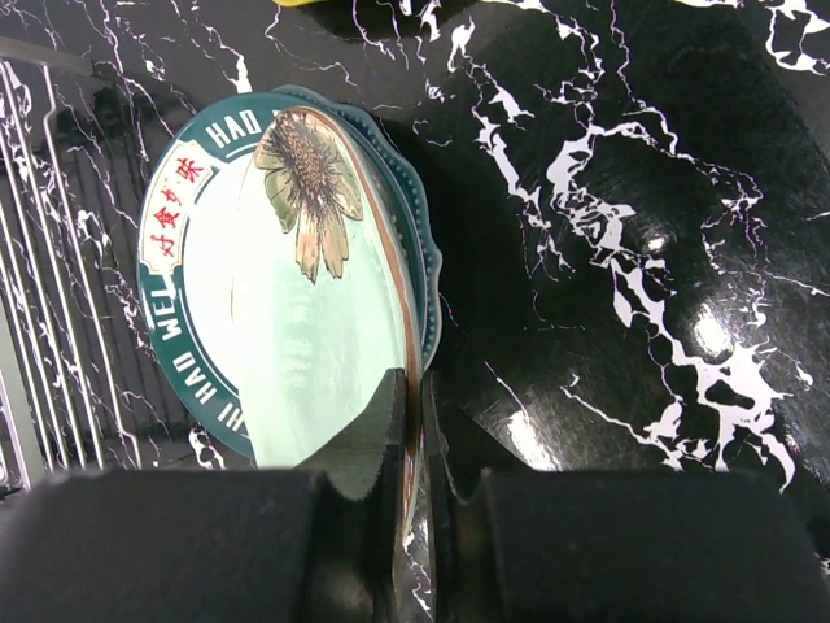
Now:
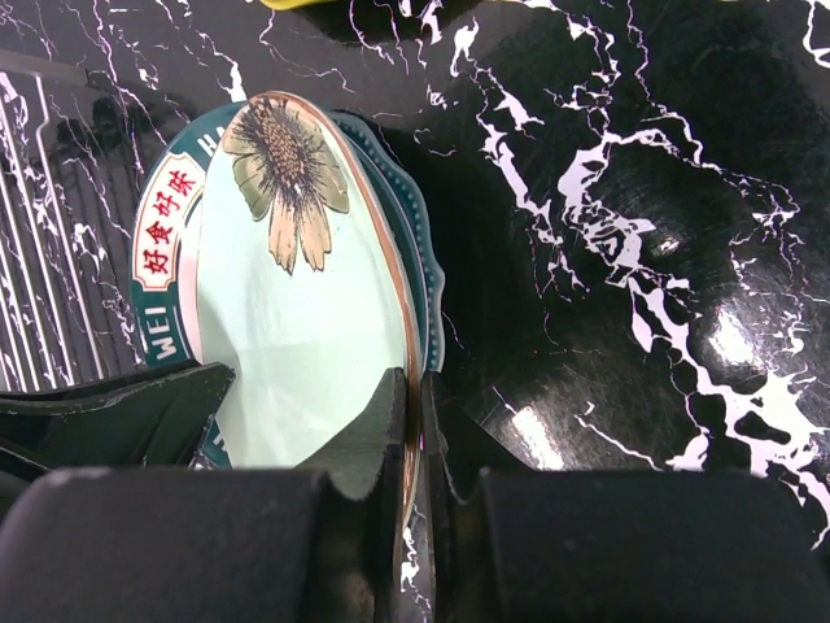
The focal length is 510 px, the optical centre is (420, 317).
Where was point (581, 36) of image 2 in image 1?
[569, 37]
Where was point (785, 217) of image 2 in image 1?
[750, 203]
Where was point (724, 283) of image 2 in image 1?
[696, 263]
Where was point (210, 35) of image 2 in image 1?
[217, 29]
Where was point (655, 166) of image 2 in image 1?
[635, 156]
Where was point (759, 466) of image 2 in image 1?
[726, 430]
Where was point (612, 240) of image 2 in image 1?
[596, 224]
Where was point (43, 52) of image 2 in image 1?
[48, 42]
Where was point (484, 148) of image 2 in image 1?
[478, 139]
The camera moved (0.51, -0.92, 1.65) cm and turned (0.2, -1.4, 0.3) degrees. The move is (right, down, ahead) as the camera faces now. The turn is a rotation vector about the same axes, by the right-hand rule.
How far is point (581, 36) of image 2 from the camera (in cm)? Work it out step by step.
In image 1: (569, 37)
Lens distortion: small
Corrected for the turn = (569, 37) rotated by (-0.2, 1.4, -0.3) degrees = (581, 36)
Disparity in x = 581 − 581 = 0 px, too small to triangulate
Depth by eye ≈ 19.6 cm
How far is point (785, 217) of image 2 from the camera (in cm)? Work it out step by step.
In image 1: (750, 203)
Lens distortion: small
Corrected for the turn = (750, 203) rotated by (-0.2, 1.4, -0.3) degrees = (767, 201)
Disparity in x = 767 − 785 = -18 px
Pixels from centre = 767 − 420 = 347 px
Depth = (focal length × move right − pixels from centre × move ahead) ÷ disparity = (510 × 0.51 − 347 × 1.65) ÷ (-18) = (260.1 − 572.55) ÷ (-18) = -312.45 ÷ (-18) = 17.4 cm
